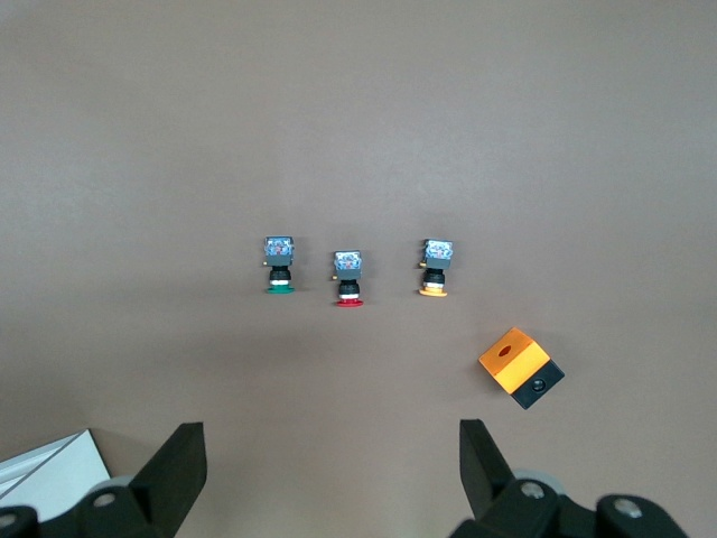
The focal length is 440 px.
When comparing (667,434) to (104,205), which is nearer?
(104,205)

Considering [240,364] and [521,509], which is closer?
[521,509]

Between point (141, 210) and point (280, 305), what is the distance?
0.234m

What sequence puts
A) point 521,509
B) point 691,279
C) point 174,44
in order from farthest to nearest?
1. point 691,279
2. point 174,44
3. point 521,509

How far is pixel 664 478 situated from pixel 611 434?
117 millimetres

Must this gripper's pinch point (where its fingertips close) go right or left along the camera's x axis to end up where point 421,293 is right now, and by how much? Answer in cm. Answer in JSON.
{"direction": "right", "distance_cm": 9.5}

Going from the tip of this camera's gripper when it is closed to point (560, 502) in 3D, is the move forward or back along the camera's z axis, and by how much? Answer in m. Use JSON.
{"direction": "back", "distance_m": 0.063}

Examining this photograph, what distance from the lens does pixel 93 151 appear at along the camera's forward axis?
58.8 cm

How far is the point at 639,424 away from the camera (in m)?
0.658

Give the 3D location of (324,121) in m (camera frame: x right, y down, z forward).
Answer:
(-0.050, -0.203, 0.588)

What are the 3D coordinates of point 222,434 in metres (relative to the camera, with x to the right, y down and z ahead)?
(-0.208, 0.245, 0.647)

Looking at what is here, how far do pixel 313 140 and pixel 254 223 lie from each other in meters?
0.140

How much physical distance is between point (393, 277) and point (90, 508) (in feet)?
1.749

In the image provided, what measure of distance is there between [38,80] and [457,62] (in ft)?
1.842

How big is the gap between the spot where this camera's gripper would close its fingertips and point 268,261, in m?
0.441

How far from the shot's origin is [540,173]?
603 millimetres

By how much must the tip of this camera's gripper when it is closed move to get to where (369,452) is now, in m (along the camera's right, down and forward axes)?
(0.023, 0.216, 0.492)

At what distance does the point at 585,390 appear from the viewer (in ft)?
2.128

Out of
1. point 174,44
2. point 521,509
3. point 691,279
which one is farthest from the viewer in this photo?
point 691,279

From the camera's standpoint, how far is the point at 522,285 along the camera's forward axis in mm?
625

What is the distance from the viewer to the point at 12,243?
602mm

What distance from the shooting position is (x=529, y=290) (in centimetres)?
62.6

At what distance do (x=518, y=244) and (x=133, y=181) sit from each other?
545 mm

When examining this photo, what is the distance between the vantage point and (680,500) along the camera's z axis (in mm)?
677

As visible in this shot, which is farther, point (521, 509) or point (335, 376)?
point (335, 376)

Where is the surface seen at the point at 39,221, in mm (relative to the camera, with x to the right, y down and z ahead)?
(-448, -69, 599)

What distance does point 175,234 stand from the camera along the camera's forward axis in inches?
23.86
